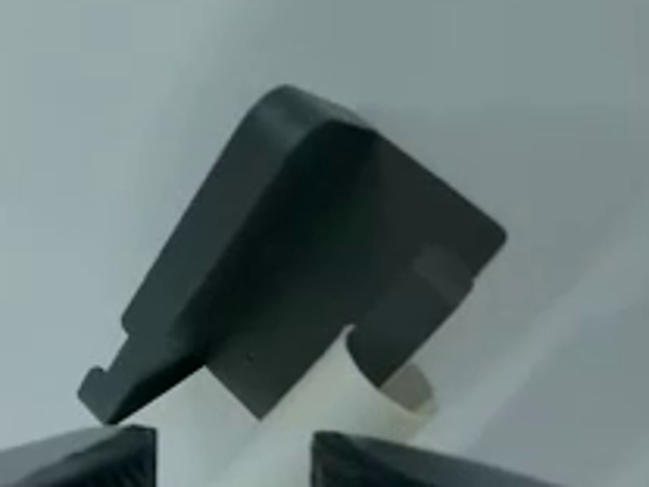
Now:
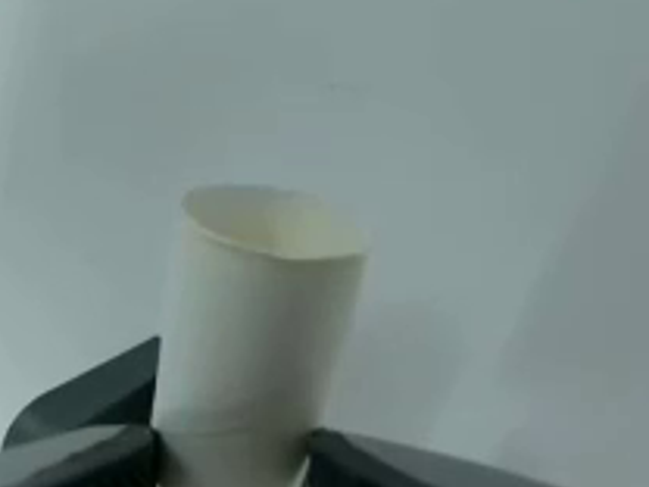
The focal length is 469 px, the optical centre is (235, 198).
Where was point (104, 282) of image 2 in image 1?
[289, 60]
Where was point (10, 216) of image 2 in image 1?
out of view
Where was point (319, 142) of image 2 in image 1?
out of view
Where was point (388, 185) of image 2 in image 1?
[603, 21]
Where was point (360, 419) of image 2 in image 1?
[526, 231]
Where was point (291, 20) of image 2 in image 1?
out of view
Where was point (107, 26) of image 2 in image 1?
out of view
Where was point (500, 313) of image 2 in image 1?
out of view
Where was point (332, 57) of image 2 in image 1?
out of view
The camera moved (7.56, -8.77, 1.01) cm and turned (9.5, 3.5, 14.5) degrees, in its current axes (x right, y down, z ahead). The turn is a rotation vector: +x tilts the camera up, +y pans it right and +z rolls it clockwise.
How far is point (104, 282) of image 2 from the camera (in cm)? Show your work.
Match in image 1: (289, 60)
Lens distortion: small
Corrected for the turn = (289, 60) rotated by (-9.5, -3.5, -14.5) degrees = (234, 136)
Disparity in y = 136 − 282 = -146 px
Pixels from centre = 136 − 198 = -62 px
Depth = (focal length × move down − pixels from centre × move ahead) ÷ disparity = (469 × (-8.77) − (-62) × 1.01) ÷ (-146) = (-4113.13 − (-62.62)) ÷ (-146) = -4050.51 ÷ (-146) = 27.7 cm
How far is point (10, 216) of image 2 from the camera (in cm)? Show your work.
Match in image 1: out of view, so can't triangulate
Estimated depth ≈ 30.1 cm
